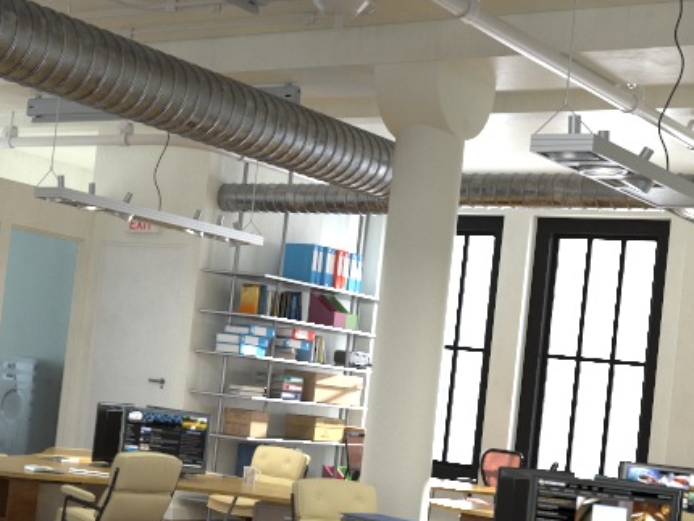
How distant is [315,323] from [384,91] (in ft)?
21.1

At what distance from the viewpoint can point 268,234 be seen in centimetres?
1707

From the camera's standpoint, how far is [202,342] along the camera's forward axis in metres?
16.0

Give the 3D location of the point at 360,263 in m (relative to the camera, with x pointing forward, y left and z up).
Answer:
(17.94, -0.14, -0.04)

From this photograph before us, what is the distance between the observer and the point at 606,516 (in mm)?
8596

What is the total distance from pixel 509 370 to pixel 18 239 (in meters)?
6.15

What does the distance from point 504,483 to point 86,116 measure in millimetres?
6201

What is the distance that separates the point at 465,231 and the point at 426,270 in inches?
298

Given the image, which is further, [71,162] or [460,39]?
[71,162]

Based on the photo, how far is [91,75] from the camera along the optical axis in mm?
9102

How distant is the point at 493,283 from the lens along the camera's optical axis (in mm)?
18450

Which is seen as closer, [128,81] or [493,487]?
[128,81]

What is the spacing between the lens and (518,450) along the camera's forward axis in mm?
18032

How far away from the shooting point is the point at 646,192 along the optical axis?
26.4 feet

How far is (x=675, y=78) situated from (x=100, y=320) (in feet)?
24.7

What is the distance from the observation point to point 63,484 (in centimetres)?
1100

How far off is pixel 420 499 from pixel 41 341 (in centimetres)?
623

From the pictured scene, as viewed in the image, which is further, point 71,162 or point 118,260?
point 71,162

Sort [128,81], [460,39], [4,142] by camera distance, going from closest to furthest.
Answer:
[128,81]
[460,39]
[4,142]

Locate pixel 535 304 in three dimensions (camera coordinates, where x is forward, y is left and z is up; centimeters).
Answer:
(1818, -216, -53)

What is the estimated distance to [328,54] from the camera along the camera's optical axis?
38.0 ft

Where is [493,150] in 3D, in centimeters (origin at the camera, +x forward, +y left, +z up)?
(1673, -154, 121)

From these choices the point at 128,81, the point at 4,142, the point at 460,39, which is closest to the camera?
the point at 128,81
